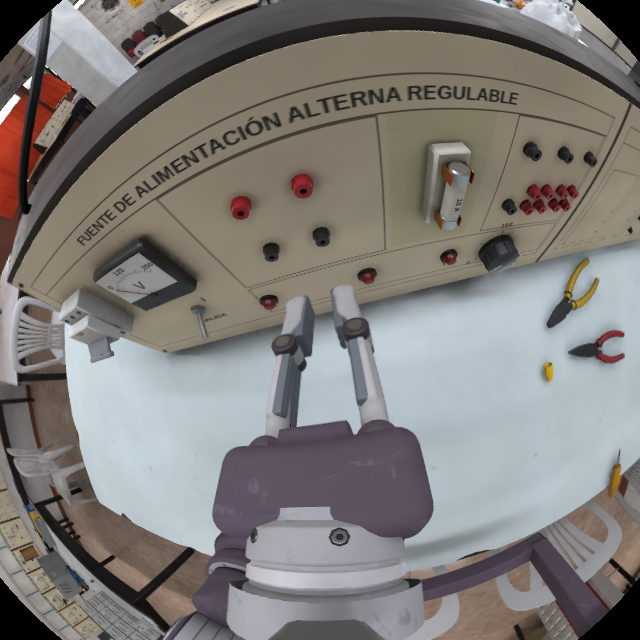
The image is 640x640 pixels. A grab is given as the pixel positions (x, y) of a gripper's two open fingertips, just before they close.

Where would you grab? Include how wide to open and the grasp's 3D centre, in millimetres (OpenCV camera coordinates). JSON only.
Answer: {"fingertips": [[601, 329], [601, 367]], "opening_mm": 66, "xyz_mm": [488, 49, 223]}

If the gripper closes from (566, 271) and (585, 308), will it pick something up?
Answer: Yes

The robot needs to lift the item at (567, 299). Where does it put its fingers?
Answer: [[563, 275], [581, 313]]

